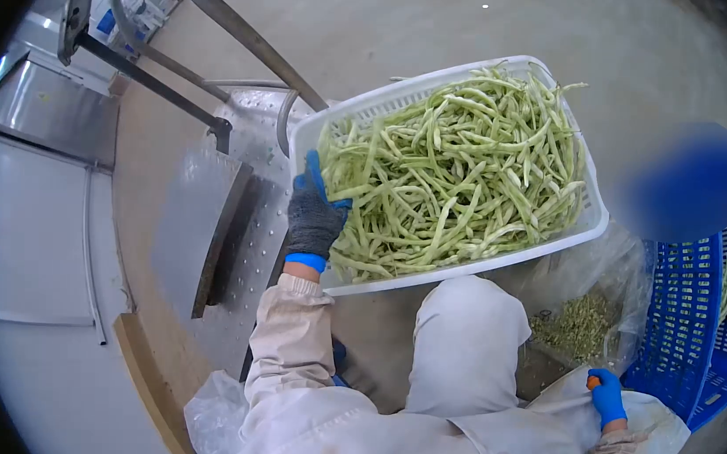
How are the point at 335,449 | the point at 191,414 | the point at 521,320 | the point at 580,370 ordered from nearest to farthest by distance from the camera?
the point at 335,449, the point at 521,320, the point at 580,370, the point at 191,414

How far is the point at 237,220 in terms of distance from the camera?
81.2cm

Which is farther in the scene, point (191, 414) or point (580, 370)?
point (191, 414)

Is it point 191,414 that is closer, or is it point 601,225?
point 601,225

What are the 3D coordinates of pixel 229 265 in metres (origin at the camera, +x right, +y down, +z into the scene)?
(-0.444, 0.124, 0.815)

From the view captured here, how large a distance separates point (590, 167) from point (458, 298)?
0.359 metres

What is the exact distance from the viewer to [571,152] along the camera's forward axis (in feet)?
1.245

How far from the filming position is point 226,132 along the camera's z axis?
0.766 metres

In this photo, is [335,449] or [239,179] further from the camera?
[239,179]

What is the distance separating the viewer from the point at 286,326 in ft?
1.021

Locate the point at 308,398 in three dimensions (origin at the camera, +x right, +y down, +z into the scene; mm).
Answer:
(-50, 147, 196)

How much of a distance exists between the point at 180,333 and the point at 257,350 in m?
1.342

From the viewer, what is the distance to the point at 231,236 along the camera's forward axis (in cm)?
81.6

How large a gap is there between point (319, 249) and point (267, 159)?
569 millimetres

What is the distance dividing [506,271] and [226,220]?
825mm

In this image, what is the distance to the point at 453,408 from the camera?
293 millimetres

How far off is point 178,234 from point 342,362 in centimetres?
76.9

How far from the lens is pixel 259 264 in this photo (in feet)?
2.494

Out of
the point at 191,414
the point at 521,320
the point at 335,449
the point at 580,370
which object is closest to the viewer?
the point at 335,449

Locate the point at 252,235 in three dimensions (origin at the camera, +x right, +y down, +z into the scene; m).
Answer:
(-0.340, 0.025, 0.784)

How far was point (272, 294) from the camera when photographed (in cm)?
32.3

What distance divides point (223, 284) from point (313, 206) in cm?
64.7

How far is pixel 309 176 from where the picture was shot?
38.1 centimetres
